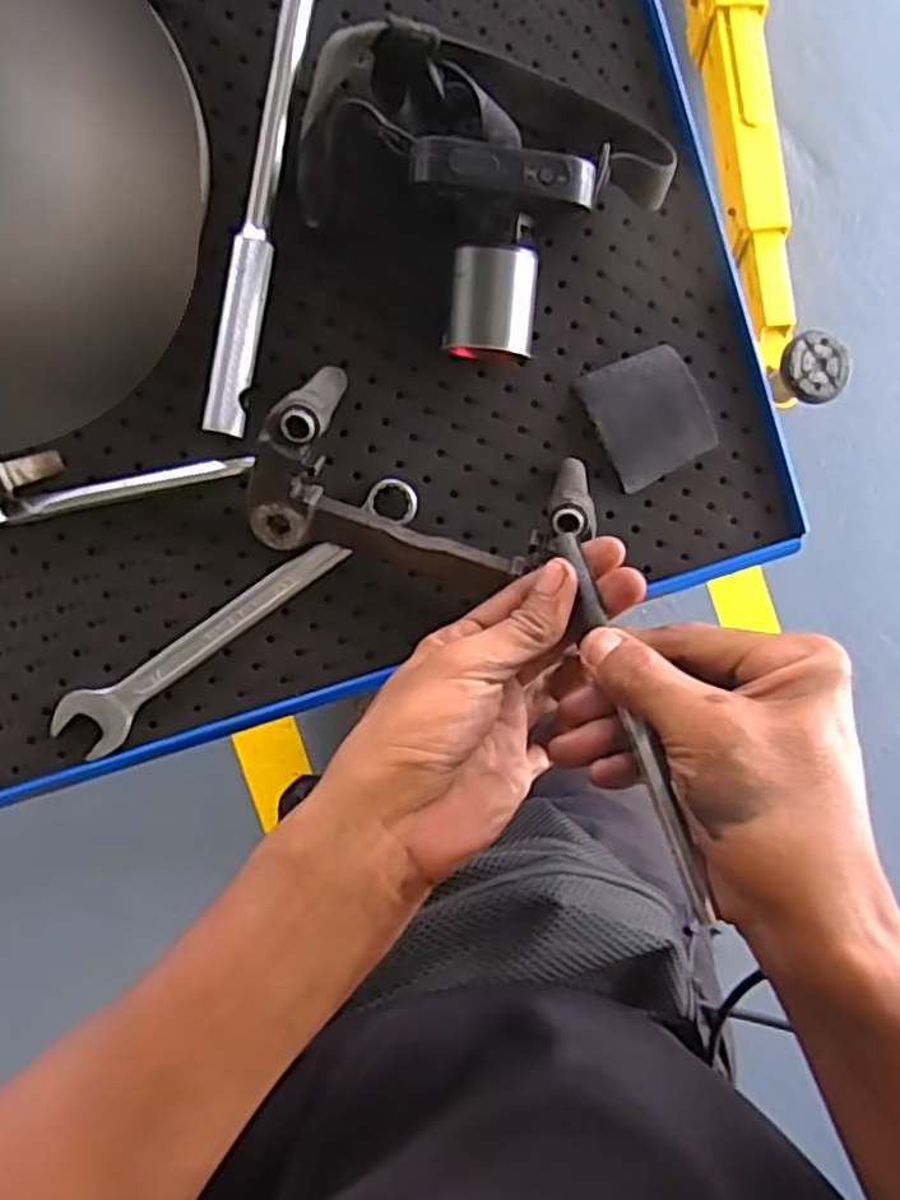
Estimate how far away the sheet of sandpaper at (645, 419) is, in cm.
43.7
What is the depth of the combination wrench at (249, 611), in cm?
40.3
